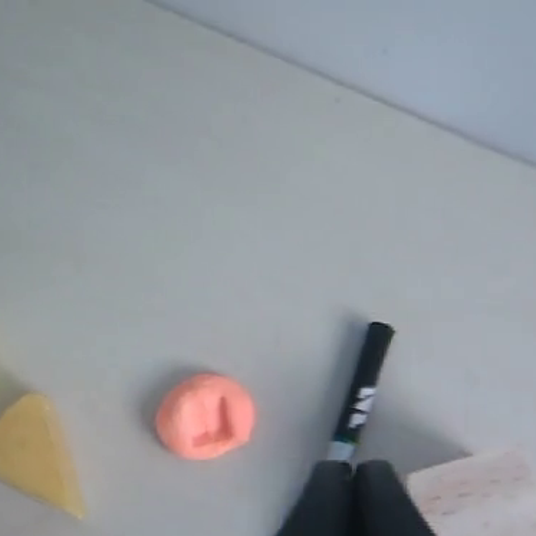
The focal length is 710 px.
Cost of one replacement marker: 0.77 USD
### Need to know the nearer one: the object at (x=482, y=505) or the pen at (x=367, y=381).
object at (x=482, y=505)

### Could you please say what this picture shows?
The picture shows a few small objects on a pale surface, with dark gripper tips reaching in from the bottom edge.

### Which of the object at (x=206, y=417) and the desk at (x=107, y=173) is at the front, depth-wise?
object at (x=206, y=417)

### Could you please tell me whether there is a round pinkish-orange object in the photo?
Yes, there is a round pinkish-orange object.

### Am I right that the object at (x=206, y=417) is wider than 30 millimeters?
Yes

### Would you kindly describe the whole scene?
A pale grey surface fills most of the view, with a bluish-white area beyond its edge at the upper right. Along the lower part are a yellow wedge-like object, a rounded pinkish-orange lump with dents, a black marker-like object and a pale item at the right. Dark gripper tips are visible at the bottom, near the marker-like object.

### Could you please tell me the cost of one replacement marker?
One replacement marker costs 0.77 USD.

